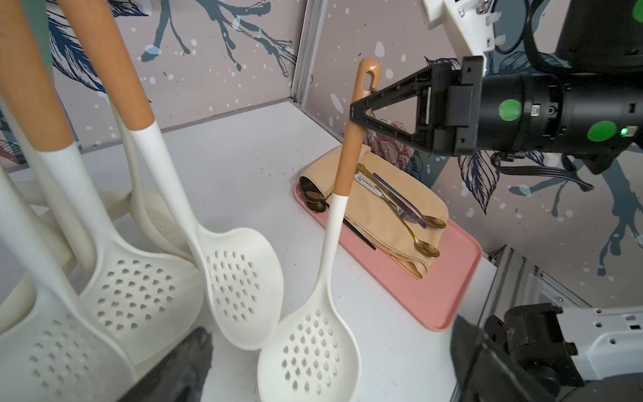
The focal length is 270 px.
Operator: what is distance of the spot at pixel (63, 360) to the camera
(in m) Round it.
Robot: The camera is 0.24 m from the spot at pixel (63, 360).
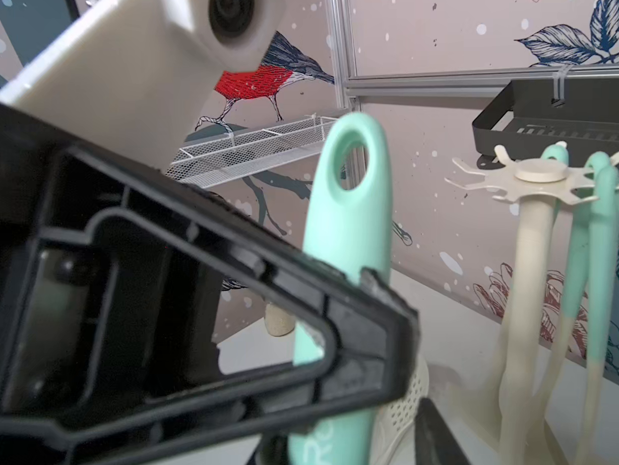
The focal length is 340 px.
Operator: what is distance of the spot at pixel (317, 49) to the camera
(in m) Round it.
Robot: The camera is 0.74 m from the spot at pixel (317, 49).
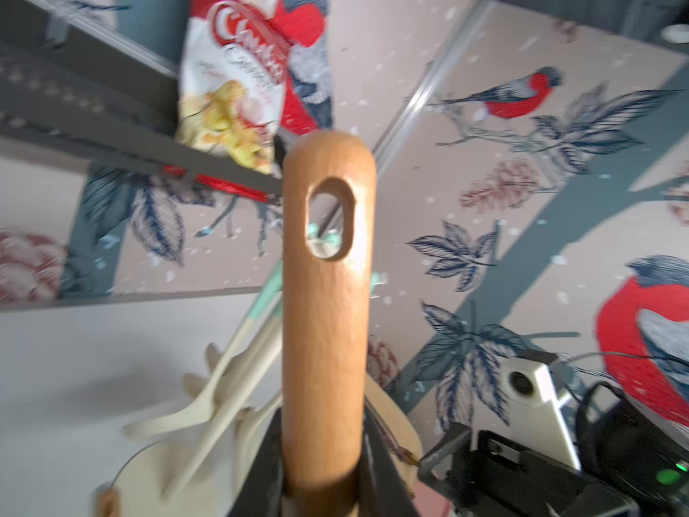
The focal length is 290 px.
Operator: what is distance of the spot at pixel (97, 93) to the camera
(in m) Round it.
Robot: The camera is 0.33 m from the spot at pixel (97, 93).
